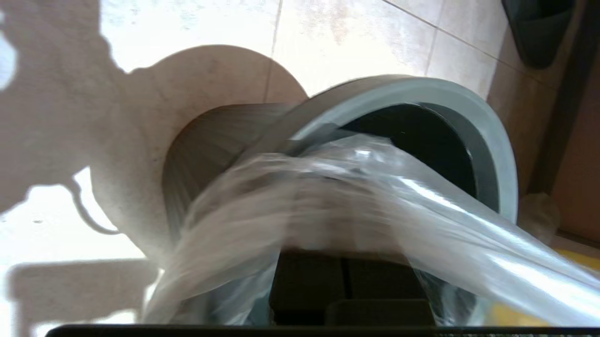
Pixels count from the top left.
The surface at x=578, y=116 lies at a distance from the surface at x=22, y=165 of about 102.7 cm.
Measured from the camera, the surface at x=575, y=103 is 71.0 cm away.
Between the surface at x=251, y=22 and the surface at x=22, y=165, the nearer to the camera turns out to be the surface at x=22, y=165.
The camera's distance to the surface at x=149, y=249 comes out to 39.0 cm.
